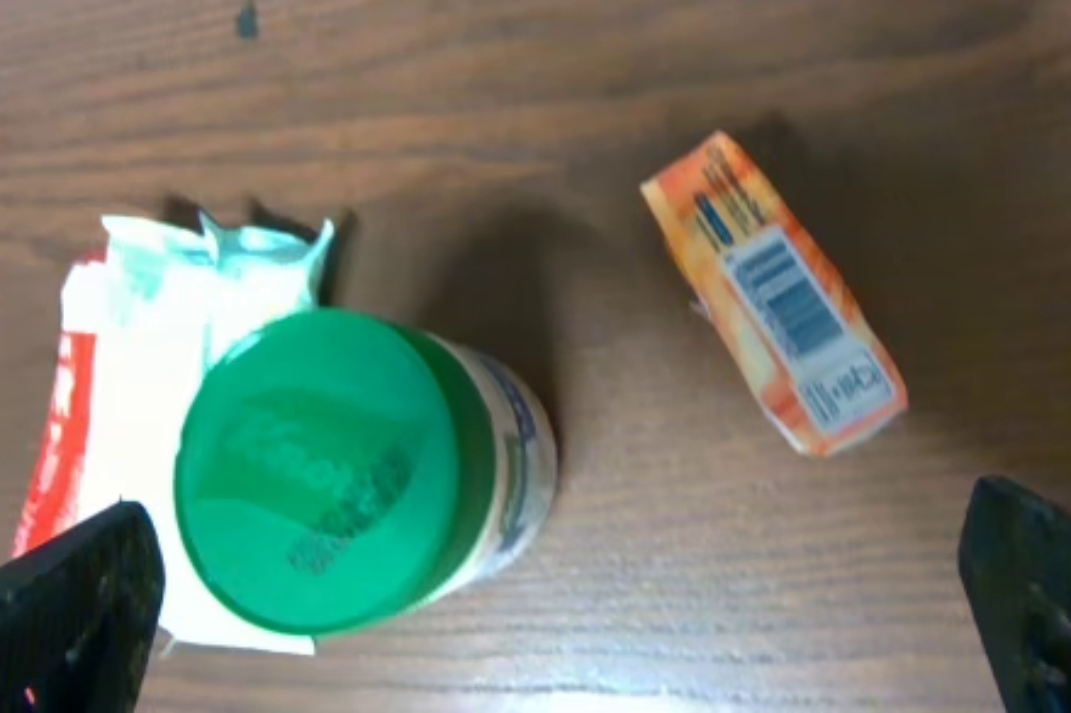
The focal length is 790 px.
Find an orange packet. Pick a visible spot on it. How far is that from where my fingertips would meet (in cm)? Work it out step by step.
Where the fingertips would meet: pixel (543, 560), depth ≈ 9.5 cm
Orange packet: pixel (814, 363), depth ≈ 16.9 cm
Forward = object depth − fingertip depth = 16.9 − 9.5 = 7.4 cm
Right of the fingertips ≈ 5.8 cm
Down from the fingertips ≈ -1.5 cm
Distance = √(forward² + right² + down²) = √(7.4² + 5.8² + (-1.5)²) = 9.5 cm
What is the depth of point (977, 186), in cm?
21.8
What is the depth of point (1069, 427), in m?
0.20
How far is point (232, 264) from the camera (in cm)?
24.5
